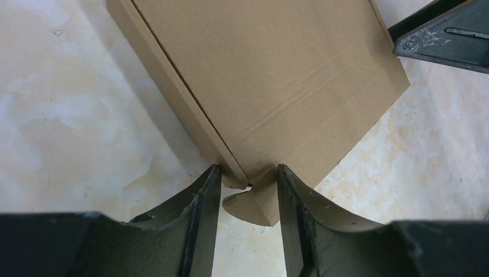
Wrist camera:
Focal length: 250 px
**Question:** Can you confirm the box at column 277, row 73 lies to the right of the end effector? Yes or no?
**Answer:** Yes

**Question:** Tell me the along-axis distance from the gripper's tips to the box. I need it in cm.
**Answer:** 5.5 cm

